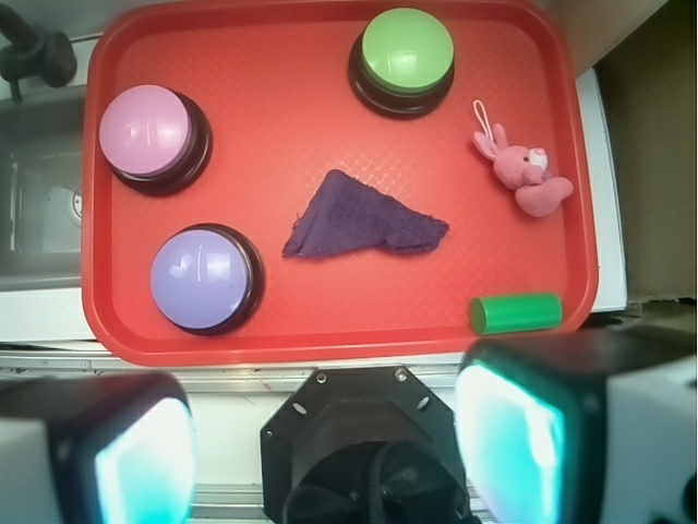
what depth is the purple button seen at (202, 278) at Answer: 268 mm
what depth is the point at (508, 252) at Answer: 315 mm
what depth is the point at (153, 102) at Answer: 283 mm
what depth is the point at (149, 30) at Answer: 319 mm
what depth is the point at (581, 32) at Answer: 296 mm
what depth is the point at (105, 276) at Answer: 306 mm
